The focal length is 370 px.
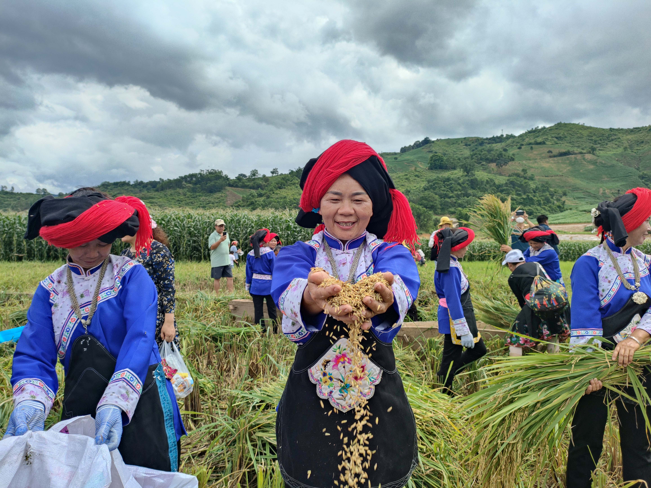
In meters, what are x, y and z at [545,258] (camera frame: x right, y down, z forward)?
(2.94, 0.19, 4.96)

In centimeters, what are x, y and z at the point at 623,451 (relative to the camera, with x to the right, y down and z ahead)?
(181, 126, 226)

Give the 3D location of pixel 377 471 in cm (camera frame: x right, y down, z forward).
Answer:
(21, 92, 150)

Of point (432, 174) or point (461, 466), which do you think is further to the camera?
point (432, 174)

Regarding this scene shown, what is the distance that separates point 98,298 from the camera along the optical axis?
1.79 m

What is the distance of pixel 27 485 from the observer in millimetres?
1438

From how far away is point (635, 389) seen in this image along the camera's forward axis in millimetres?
1951

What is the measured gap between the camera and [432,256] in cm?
482

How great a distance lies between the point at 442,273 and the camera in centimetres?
396

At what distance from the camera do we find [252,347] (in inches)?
175

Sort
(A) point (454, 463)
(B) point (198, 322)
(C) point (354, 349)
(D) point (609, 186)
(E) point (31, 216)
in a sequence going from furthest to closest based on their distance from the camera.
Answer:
(D) point (609, 186) → (B) point (198, 322) → (A) point (454, 463) → (E) point (31, 216) → (C) point (354, 349)

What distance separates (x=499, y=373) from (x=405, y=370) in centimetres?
162

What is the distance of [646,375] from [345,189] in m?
2.11

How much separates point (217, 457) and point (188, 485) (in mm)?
1205

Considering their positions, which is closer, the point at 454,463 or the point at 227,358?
the point at 454,463

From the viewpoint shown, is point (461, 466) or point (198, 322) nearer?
point (461, 466)

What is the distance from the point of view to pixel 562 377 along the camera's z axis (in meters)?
2.18

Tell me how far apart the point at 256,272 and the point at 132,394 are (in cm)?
435

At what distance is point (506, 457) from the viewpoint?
212cm

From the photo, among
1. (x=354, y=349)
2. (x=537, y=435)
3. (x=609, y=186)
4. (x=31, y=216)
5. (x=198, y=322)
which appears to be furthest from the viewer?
(x=609, y=186)

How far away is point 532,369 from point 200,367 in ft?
10.8

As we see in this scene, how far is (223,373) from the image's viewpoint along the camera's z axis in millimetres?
4066

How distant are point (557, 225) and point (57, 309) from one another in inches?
1894
